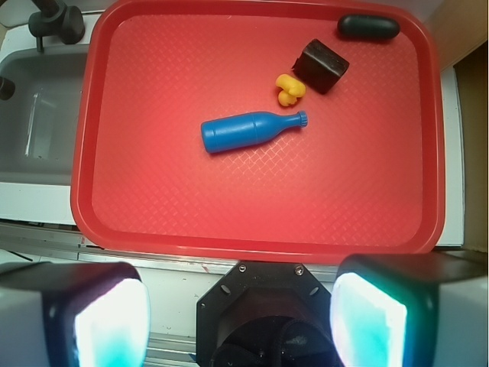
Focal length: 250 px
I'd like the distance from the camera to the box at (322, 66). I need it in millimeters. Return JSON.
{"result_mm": 283}
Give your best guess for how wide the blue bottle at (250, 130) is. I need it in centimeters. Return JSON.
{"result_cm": 3.7}
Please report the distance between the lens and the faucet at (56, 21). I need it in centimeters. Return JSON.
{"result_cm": 32.1}
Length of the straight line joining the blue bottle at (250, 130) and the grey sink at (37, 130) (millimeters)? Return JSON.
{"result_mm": 313}
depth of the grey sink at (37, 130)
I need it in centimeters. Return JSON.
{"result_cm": 34.9}
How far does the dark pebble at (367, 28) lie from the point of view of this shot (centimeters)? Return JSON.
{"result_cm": 30.3}
